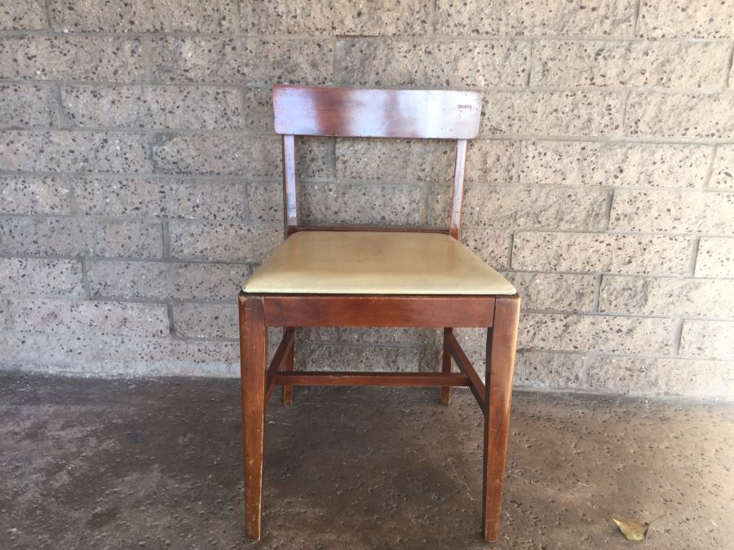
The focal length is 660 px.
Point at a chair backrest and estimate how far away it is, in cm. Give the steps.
Pixel: (373, 125)
Edges: (276, 126), (478, 125)
Size in pixels = sqrt((478 - 276)**2 + (126 - 125)**2) = 202 px
Actual size ~ 41.4 cm
Depth = focal length * actual size / size in pixels = 660 * 41.4 / 202 = 135.3 cm
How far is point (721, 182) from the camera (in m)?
1.48
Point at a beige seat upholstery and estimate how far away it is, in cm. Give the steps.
Pixel: (376, 265)
Edges: (263, 265), (513, 287)
Size in pixels = sqrt((513 - 263)**2 + (287 - 265)**2) = 251 px
Actual size ~ 42.3 cm
Depth = focal length * actual size / size in pixels = 660 * 42.3 / 251 = 111.2 cm
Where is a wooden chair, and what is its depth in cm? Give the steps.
Pixel: (376, 281)
Edges: (366, 92), (487, 539)
Size in pixels = sqrt((487 - 366)**2 + (539 - 92)**2) = 463 px
Actual size ~ 77.8 cm
Depth = focal length * actual size / size in pixels = 660 * 77.8 / 463 = 110.9 cm
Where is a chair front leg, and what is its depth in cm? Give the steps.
Pixel: (497, 409)
Edges: (489, 541), (506, 297)
Size in pixels = sqrt((506 - 489)**2 + (541 - 297)**2) = 245 px
Actual size ~ 39.9 cm
Depth = focal length * actual size / size in pixels = 660 * 39.9 / 245 = 107.5 cm
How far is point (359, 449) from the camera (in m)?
1.39
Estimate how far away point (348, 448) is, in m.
1.39
